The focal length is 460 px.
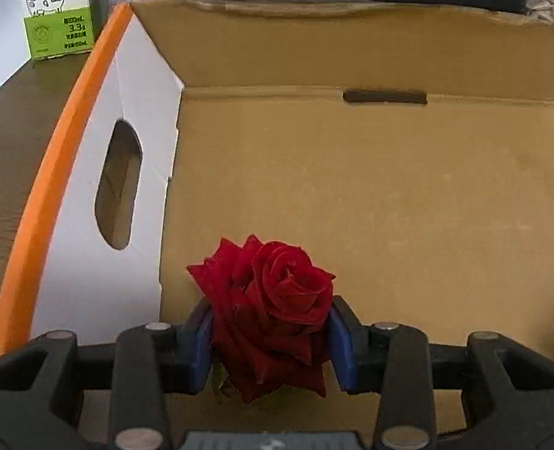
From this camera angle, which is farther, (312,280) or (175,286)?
(175,286)

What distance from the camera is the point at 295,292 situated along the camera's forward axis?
13.4 cm

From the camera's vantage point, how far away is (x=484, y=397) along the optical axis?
0.076m

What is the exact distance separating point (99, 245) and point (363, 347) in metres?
0.103

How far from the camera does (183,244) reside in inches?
8.37

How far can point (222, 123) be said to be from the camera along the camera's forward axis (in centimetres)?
26.5

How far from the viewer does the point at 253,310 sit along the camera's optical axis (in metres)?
0.137

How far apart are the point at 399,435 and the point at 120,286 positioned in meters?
0.129

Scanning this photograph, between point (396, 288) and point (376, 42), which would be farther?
point (376, 42)

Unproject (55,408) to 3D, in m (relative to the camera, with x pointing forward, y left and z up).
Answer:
(0.069, 0.039, -0.033)

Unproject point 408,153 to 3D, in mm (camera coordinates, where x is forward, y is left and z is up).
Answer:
(256, -77, 41)

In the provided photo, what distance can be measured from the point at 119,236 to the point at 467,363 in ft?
0.452

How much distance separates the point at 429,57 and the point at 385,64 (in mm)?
30

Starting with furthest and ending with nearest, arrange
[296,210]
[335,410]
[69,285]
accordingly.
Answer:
[296,210], [335,410], [69,285]

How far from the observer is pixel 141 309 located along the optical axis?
6.83 inches

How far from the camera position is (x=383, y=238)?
219mm

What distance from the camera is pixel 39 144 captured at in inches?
11.52

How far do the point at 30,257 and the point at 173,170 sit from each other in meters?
0.128

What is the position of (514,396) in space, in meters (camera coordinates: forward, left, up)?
(0.069, -0.042, -0.031)

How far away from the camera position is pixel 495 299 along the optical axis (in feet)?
0.646

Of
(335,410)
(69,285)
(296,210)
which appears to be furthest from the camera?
(296,210)

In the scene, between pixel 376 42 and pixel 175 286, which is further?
pixel 376 42

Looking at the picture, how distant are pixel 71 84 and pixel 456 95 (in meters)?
0.319
